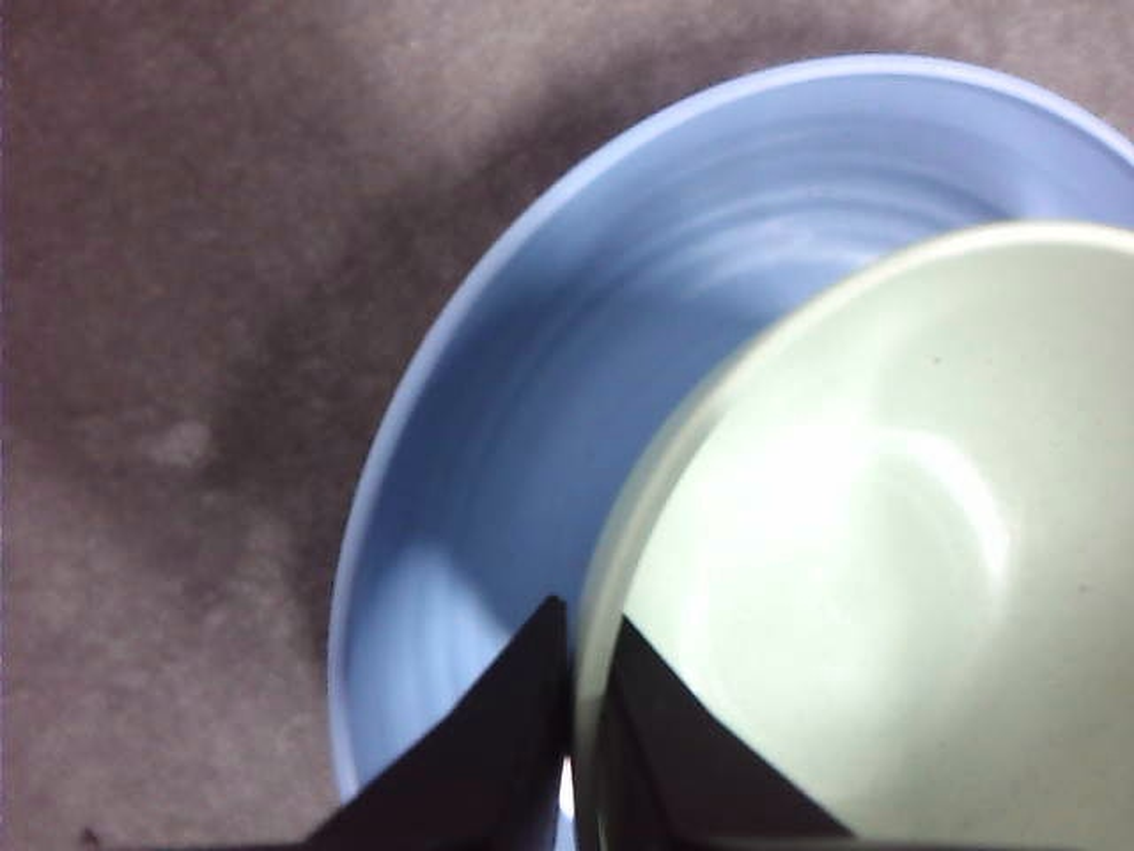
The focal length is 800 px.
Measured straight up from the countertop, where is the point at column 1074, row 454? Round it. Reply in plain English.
It's 3 cm up.
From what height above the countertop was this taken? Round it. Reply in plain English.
The camera is at 15 cm.
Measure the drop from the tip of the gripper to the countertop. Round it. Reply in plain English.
The drop is 3 cm.
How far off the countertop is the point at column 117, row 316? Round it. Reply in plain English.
Its height is 0 cm.
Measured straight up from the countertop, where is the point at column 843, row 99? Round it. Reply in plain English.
It's 2 cm up.
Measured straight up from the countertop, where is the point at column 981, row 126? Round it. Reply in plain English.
Its height is 2 cm.
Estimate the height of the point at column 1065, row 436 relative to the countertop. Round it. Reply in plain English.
It's 3 cm up.
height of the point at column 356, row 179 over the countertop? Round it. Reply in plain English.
It's 0 cm up.
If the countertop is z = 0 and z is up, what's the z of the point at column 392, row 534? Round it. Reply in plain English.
It's 2 cm up.
